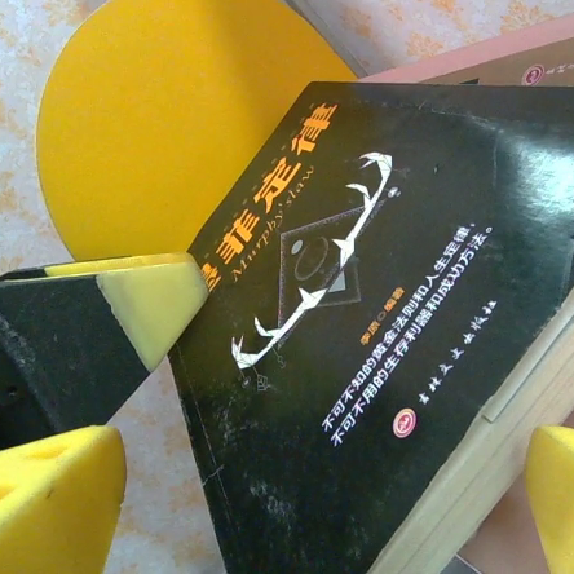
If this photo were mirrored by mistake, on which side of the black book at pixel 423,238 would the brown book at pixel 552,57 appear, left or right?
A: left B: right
A
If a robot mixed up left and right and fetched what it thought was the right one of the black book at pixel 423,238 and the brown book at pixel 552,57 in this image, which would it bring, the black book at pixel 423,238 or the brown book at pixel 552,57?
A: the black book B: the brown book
A
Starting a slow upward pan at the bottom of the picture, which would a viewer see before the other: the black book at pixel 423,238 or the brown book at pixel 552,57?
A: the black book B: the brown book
A
